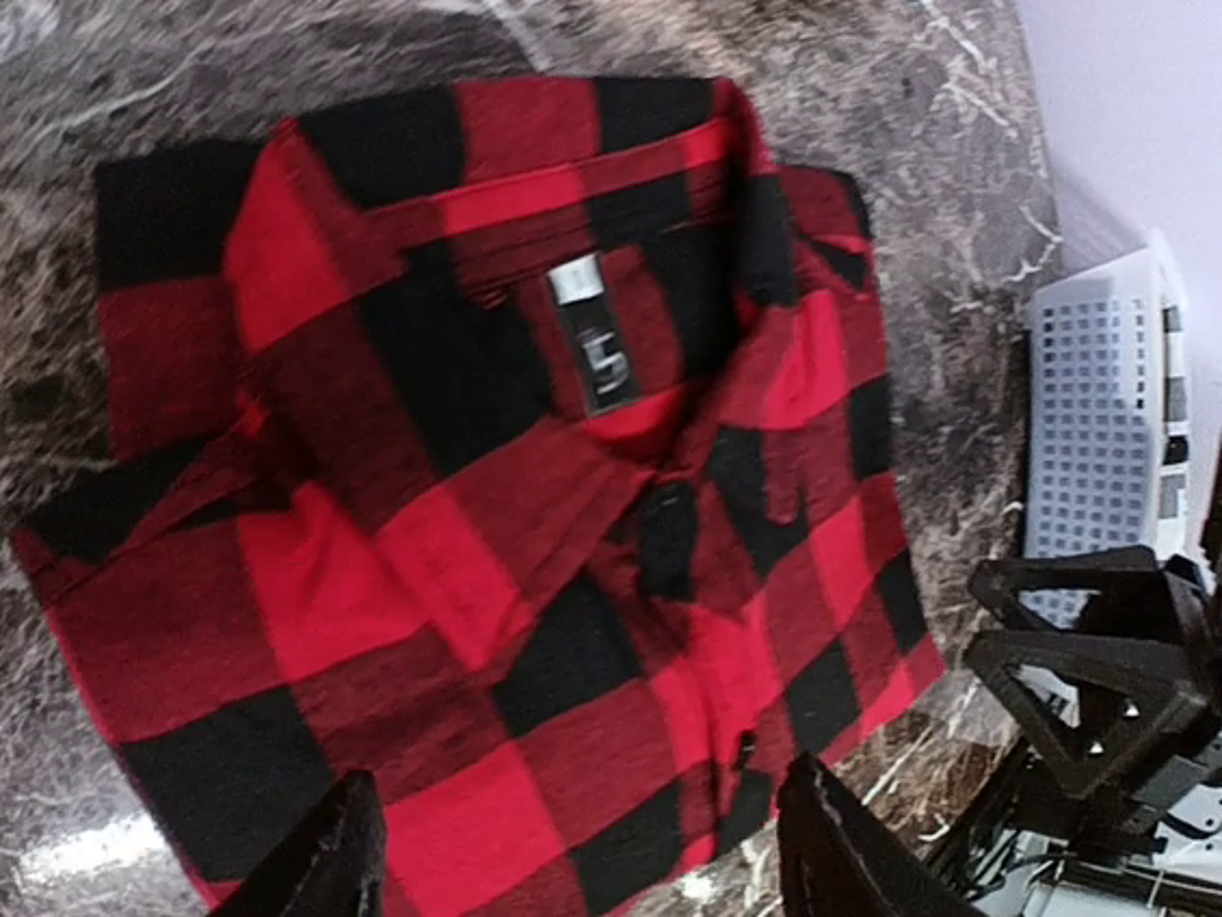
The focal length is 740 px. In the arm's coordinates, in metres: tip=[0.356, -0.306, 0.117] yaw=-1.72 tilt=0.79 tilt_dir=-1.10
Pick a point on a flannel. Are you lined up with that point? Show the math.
Flannel: at (496, 509)
Where the gripper would land if lowered vertically: (388, 682)
Gap right in the picture: about 0.022 m
Gap up in the picture: about 0.035 m
Picture right, in the arm's axes = (cos(yaw), sin(yaw)) = (cos(-1.72), sin(-1.72)) = (-0.149, -0.989)
Picture up, in the arm's axes = (-sin(yaw), cos(yaw)) = (0.989, -0.149)
Move = gap right * picture right + gap up * picture up = 0.022 * (-0.149, -0.989) + 0.035 * (0.989, -0.149) = (0.031, -0.027) m
New position = tip + move = (0.356, -0.306) + (0.031, -0.027) = (0.387, -0.333) m
Length of the move = sqrt(0.031^2 + (-0.027)^2) = 0.041 m
Lined up (within 0.02 m)? 0.041 >= 0.02, so no
